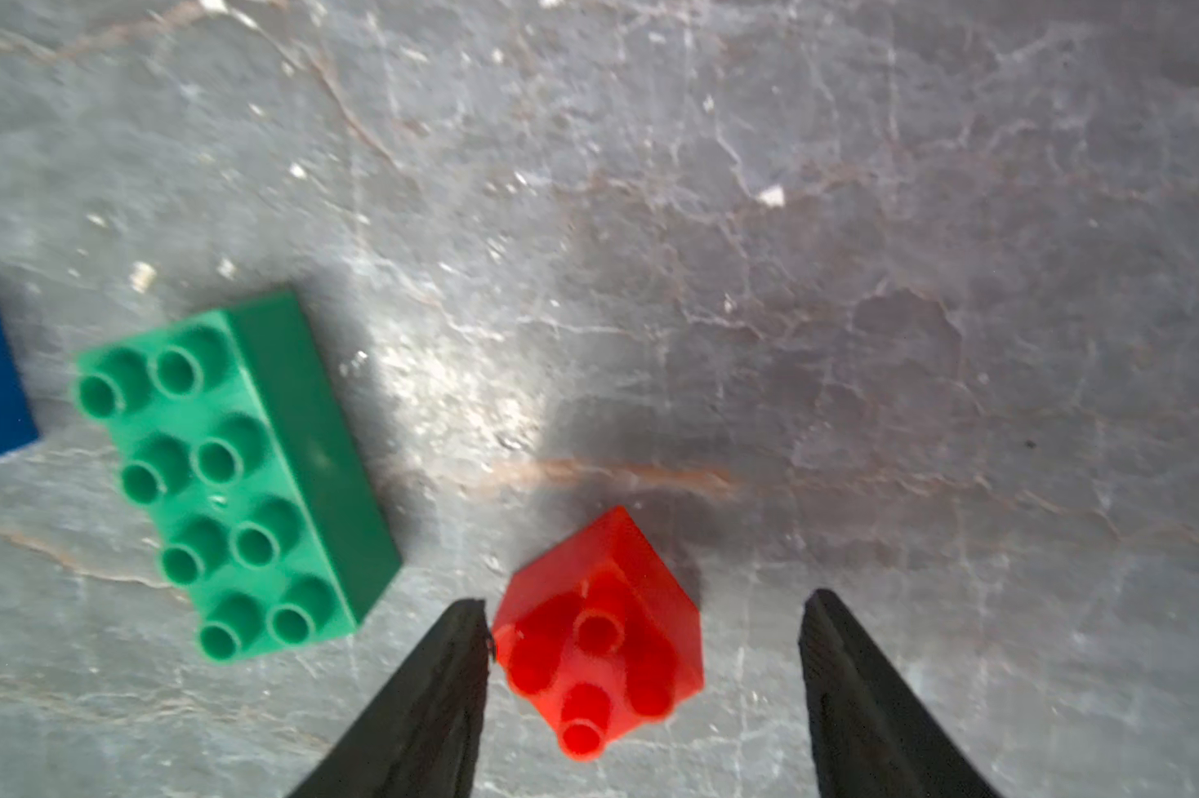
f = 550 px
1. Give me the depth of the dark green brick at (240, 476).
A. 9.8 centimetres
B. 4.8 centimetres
A
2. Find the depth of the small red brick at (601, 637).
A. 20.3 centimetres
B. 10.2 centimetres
B
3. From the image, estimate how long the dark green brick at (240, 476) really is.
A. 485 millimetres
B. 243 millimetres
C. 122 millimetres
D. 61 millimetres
D
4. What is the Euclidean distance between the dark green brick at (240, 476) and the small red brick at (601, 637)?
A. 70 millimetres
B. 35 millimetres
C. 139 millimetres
A
